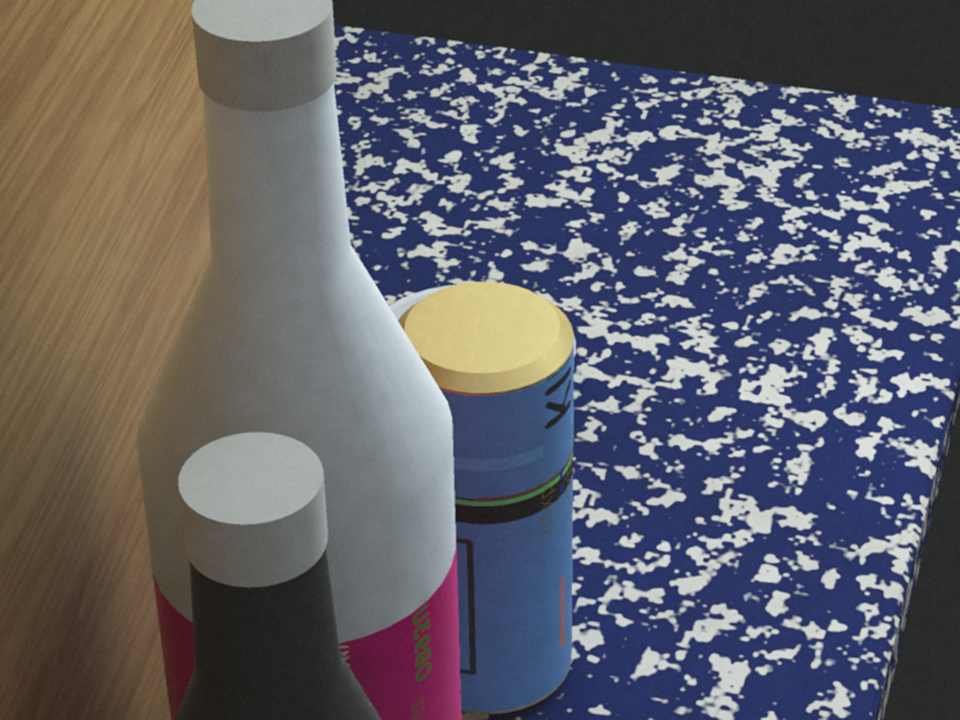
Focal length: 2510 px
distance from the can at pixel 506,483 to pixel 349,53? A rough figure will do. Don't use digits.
Forty-four centimetres.
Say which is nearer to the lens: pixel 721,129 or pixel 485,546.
Pixel 485,546.
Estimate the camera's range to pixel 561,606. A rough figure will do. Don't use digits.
Seventy-seven centimetres.
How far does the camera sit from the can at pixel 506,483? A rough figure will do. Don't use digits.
Seventy-three centimetres.
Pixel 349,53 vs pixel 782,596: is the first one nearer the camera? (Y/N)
N.
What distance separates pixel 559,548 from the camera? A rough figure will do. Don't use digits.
Seventy-six centimetres.
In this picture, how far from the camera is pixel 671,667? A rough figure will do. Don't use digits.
Eighty centimetres.
